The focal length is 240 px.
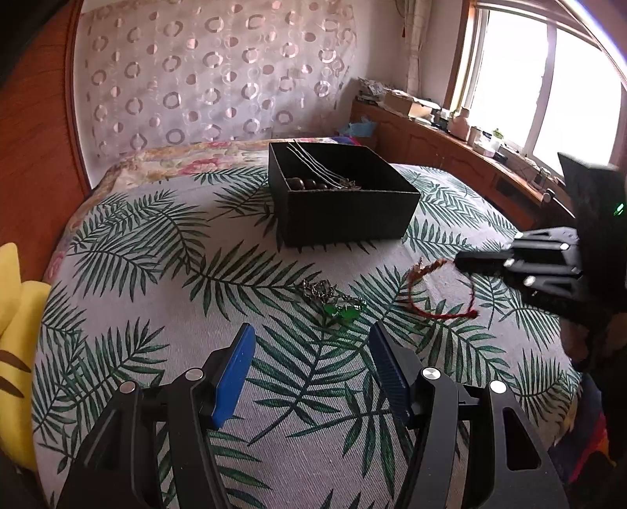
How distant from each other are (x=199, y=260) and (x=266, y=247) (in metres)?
0.060

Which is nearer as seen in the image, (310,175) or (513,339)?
(513,339)

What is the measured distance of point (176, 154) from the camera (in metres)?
1.026

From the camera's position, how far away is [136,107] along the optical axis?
1.170 metres

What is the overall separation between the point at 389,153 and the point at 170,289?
6.189 ft

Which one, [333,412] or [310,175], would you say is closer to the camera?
[333,412]

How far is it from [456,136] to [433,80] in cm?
67.0

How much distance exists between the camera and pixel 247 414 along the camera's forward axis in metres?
0.113

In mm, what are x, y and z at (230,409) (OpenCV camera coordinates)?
(-30, 52, 72)

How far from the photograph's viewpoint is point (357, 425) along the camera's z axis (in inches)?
4.53

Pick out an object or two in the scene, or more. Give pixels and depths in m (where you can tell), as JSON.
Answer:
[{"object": "red cord bracelet", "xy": [439, 298]}, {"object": "window counter", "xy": [470, 157]}, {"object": "yellow plush", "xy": [16, 313]}, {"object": "black open box", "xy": [345, 200], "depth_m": 0.188}]

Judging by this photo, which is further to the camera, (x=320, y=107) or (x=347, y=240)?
(x=320, y=107)

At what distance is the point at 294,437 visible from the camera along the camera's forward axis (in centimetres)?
10.7

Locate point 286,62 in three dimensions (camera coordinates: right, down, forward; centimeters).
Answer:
(-21.0, -163.8, 141.1)

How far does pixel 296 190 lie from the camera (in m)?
0.171

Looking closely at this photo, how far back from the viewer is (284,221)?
0.200 m

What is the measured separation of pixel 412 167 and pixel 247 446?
494 mm

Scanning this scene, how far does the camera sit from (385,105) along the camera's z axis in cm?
157.6
